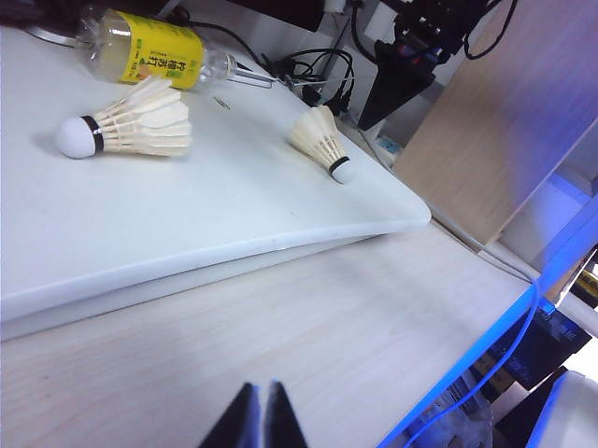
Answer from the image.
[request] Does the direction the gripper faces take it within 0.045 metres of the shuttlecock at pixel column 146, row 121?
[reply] No.
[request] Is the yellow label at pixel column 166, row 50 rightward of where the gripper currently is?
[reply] No.
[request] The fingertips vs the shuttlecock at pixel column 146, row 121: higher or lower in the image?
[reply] Lower.
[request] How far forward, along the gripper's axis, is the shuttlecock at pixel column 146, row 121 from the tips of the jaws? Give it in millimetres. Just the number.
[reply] 238
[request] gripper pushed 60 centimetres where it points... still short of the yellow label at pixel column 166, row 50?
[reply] No.
